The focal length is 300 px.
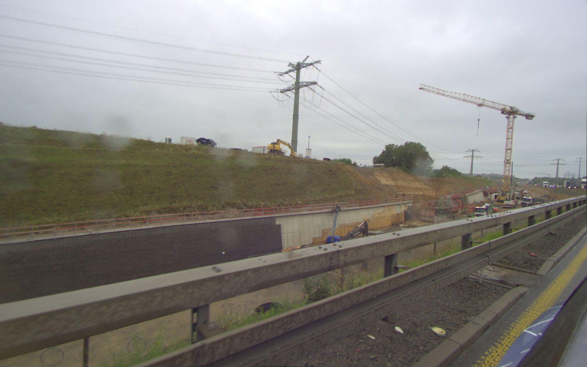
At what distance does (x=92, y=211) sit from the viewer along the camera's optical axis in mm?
36126

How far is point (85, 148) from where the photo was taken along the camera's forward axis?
4535 cm

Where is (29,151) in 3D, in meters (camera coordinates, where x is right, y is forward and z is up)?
(-34.82, 40.58, 3.68)

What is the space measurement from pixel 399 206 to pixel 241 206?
1658 inches

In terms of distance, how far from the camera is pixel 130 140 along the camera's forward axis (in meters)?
54.3

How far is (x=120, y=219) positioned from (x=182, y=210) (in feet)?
25.1

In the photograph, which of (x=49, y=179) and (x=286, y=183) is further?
(x=286, y=183)

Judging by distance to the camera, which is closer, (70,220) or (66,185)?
(70,220)

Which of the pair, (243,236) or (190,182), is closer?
(243,236)

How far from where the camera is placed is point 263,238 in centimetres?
4583

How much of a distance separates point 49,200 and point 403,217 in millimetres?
67431

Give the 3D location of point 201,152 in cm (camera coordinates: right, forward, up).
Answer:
(-1646, 5688, 503)

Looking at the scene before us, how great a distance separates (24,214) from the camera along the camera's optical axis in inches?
1288

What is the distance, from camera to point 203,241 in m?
39.9

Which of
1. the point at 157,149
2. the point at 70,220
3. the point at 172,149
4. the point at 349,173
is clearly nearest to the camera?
the point at 70,220

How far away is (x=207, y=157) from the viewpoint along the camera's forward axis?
5595 centimetres

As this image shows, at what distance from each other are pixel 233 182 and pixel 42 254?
2771cm

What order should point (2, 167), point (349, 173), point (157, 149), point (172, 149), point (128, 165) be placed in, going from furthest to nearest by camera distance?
point (349, 173)
point (172, 149)
point (157, 149)
point (128, 165)
point (2, 167)

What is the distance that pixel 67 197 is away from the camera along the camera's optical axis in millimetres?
36679

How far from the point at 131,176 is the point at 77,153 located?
27.6 ft

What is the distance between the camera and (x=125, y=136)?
54.9 meters

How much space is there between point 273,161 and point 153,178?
26662 mm

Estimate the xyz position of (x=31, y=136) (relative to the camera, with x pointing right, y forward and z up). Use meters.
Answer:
(-39.14, 46.00, 6.33)
